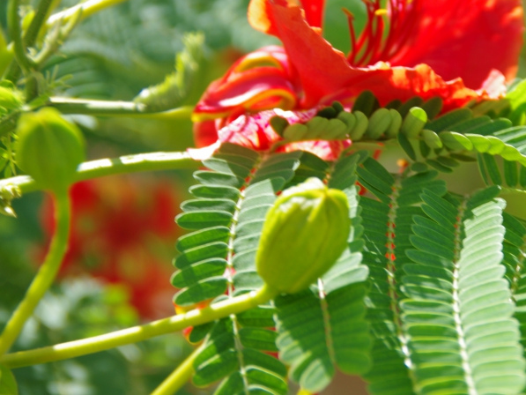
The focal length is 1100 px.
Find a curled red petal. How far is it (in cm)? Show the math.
Pixel: (339, 72)
Edge pixels: (249, 19), (485, 97)
Size in pixels = sqrt((485 - 249)^2 + (97 - 19)^2) = 249 px
Real size ≈ 5.5 cm
Distance = focal length * real size / size in pixels = 1100 * 5.5 / 249 = 24.3 cm
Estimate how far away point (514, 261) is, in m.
0.220
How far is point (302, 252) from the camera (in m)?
0.199
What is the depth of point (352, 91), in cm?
24.6
